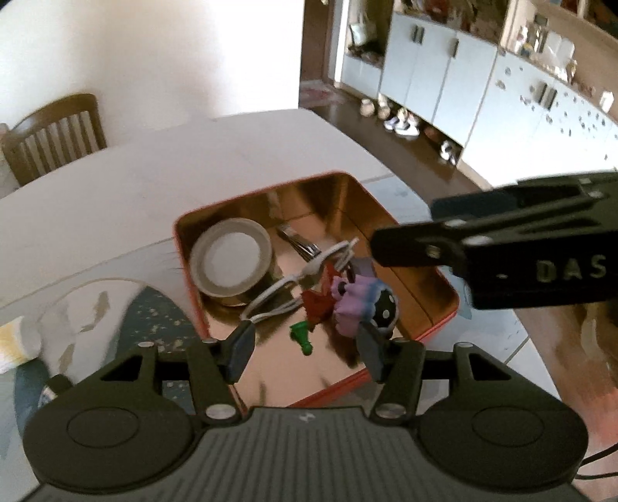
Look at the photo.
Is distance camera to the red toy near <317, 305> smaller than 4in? no
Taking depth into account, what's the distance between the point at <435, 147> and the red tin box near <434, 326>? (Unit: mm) 2252mm
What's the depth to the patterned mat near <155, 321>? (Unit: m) The camera is 0.238m from the patterned mat near <155, 321>.
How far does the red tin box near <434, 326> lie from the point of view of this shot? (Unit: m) Its depth is about 0.186m.
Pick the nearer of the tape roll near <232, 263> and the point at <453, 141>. The tape roll near <232, 263> sits closer.
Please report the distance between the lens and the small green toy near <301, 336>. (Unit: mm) It's 231mm away.
